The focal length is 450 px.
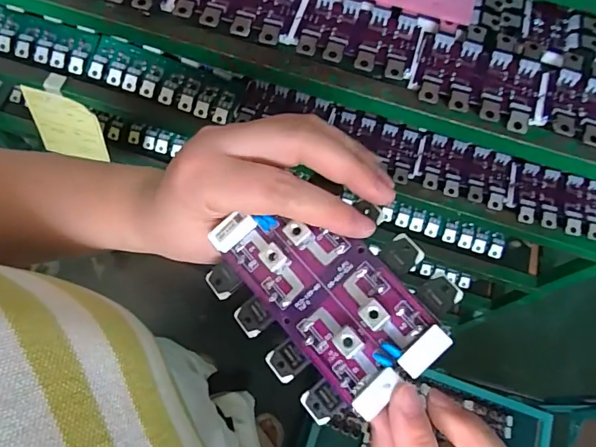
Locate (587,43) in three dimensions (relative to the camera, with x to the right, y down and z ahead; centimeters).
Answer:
(25.6, -15.9, 40.3)

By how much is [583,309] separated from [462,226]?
0.84 m

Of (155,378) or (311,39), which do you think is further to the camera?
(311,39)

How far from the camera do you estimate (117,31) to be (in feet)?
1.30

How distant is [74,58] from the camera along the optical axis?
0.54m

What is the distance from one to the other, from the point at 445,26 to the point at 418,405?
332 millimetres

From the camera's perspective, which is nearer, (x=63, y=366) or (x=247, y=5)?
(x=63, y=366)

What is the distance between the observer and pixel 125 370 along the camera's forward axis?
228 millimetres

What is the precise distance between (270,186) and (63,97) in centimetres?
44.4

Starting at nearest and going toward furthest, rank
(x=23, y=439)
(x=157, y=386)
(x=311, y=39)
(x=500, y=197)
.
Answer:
(x=23, y=439) → (x=157, y=386) → (x=311, y=39) → (x=500, y=197)

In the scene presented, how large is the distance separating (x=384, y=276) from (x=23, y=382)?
0.527 ft

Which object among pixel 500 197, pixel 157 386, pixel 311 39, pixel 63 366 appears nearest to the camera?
pixel 63 366

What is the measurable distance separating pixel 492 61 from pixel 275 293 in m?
0.30

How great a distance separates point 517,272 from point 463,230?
0.302ft

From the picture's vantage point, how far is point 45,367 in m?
0.20

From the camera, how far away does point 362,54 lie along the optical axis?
14.75 inches

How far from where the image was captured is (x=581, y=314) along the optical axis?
1.24 metres

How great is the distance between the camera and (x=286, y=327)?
21.1 cm

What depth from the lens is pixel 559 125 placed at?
36.4cm

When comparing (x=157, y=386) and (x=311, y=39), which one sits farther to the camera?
(x=311, y=39)

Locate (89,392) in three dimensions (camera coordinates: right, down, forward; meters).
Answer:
(-0.096, 0.078, 0.209)

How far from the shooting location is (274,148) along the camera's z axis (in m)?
0.21

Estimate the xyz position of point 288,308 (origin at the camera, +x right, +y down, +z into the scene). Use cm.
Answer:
(-0.5, 3.9, 21.2)
